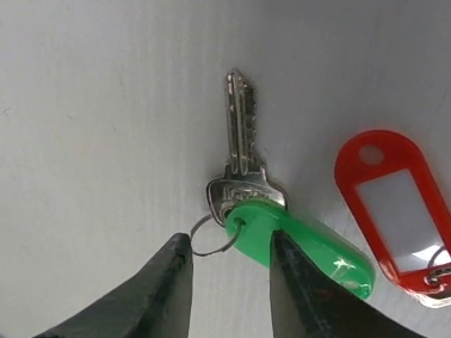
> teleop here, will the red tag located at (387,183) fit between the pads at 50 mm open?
yes
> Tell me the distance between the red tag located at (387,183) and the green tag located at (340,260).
about 31 mm
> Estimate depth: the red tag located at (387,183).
about 128 mm
